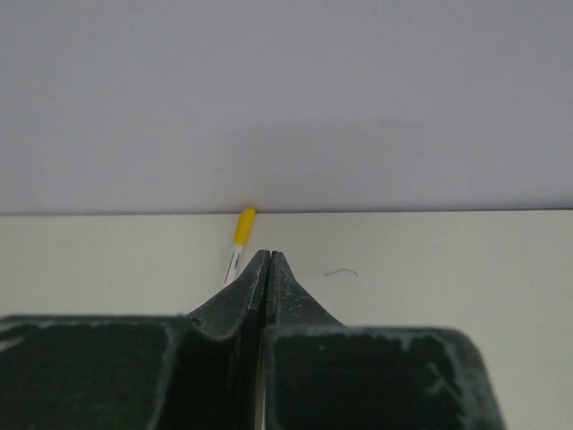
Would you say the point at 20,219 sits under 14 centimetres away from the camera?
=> nope
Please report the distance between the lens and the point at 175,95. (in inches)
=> 8.6 inches
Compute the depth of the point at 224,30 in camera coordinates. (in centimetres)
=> 18.3 centimetres
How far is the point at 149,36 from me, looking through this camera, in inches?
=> 7.1 inches
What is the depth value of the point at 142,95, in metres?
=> 0.216 metres
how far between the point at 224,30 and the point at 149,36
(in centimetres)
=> 3.9 centimetres
